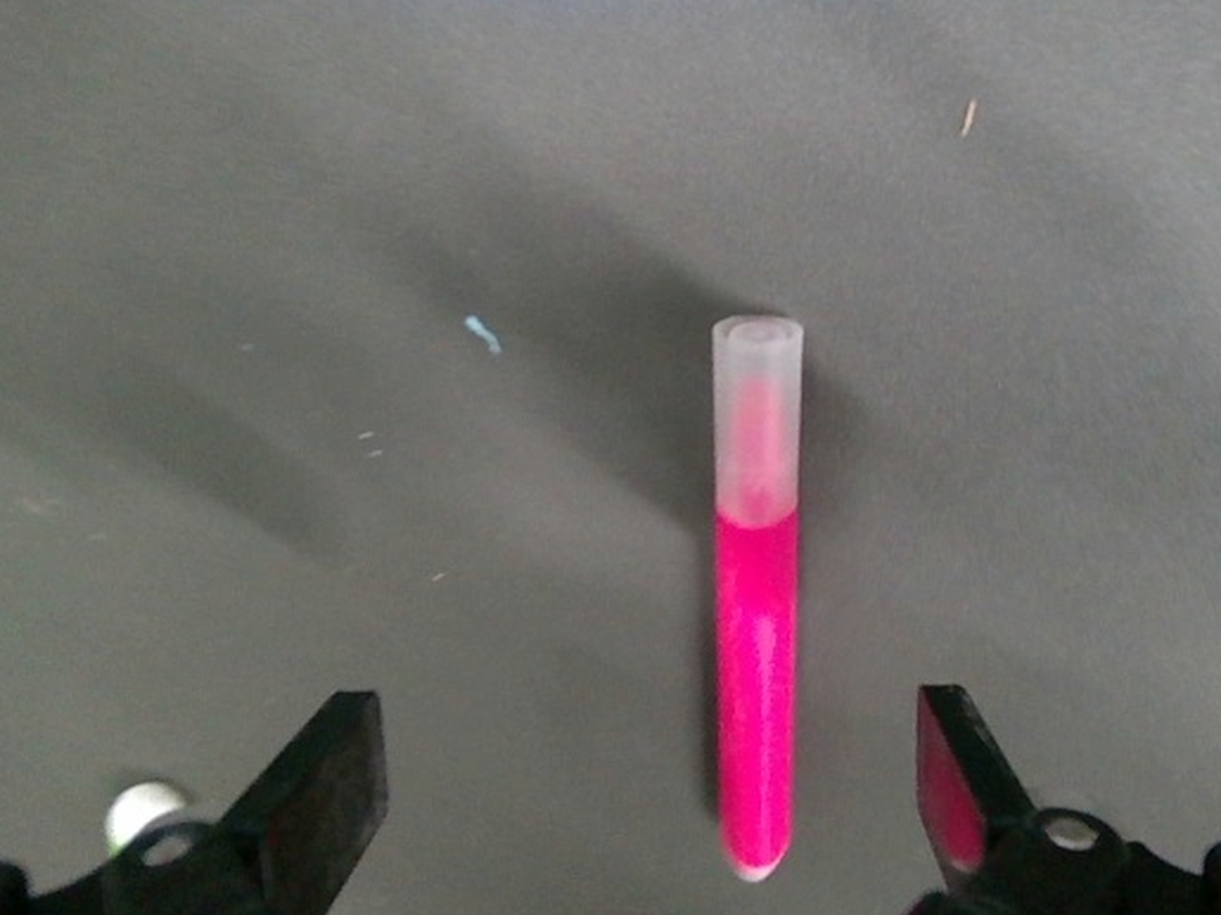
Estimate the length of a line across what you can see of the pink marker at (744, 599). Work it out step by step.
Actual size: about 1.6 cm
Opposite edges: (717, 599), (795, 599)
Size in pixels = 795 - 717 = 78 px
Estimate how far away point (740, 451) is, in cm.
16.8
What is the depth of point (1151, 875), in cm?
10.4
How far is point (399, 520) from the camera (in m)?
0.193
